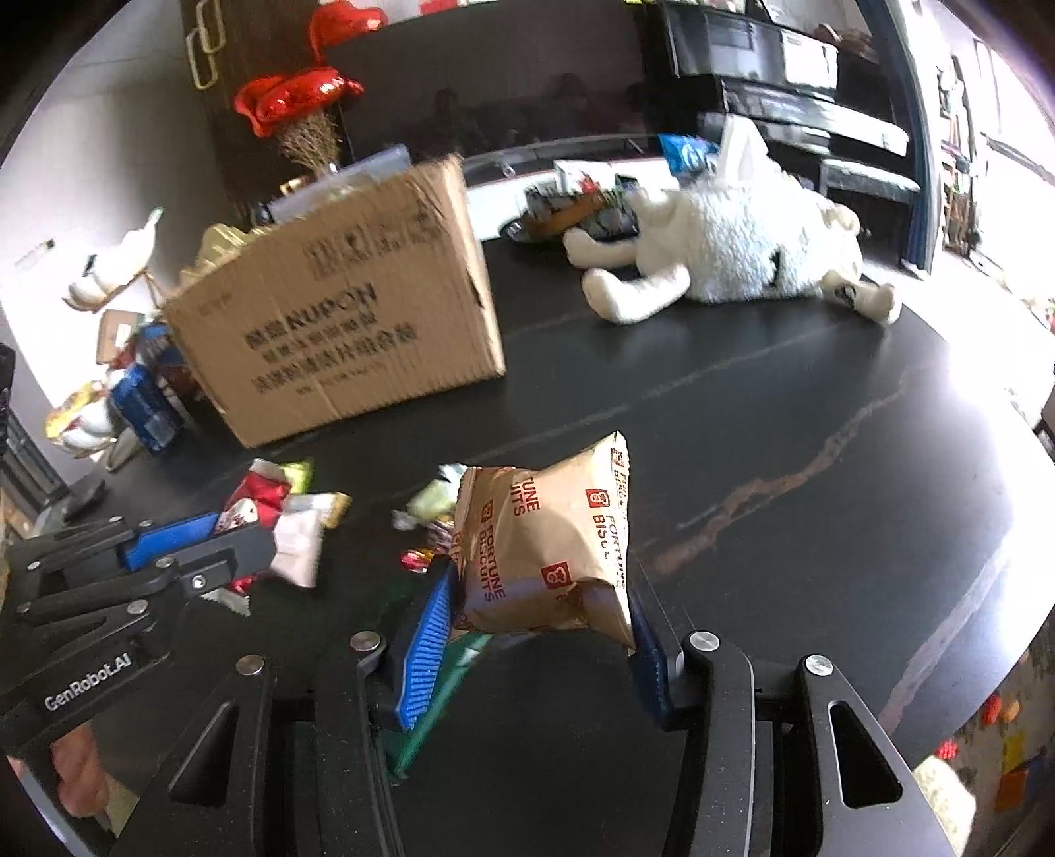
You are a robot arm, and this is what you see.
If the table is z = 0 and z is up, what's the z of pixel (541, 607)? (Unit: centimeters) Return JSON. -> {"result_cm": 7.5}
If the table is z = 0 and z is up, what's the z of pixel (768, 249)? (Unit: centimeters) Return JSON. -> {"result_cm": 5.4}
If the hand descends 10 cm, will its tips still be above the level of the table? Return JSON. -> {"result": false}
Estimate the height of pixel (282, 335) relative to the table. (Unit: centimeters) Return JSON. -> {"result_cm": 8.7}
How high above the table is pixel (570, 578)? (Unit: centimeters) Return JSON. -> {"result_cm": 8.4}
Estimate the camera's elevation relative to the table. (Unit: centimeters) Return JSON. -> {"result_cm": 16.9}
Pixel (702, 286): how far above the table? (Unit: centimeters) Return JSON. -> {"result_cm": 2.0}
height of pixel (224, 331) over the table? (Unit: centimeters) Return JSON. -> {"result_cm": 10.9}
